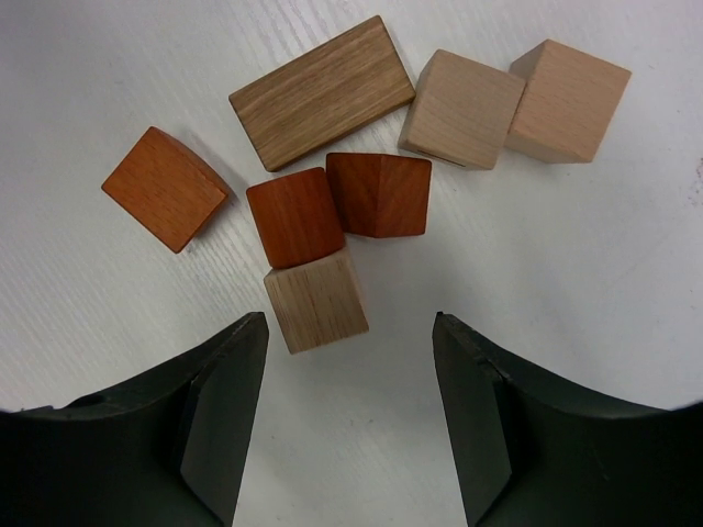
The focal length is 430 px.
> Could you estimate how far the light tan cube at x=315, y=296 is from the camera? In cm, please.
14.8cm
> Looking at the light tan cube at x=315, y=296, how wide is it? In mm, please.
30mm
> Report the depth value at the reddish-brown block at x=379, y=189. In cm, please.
15.0cm
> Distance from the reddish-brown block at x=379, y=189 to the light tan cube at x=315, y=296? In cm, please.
4.3cm
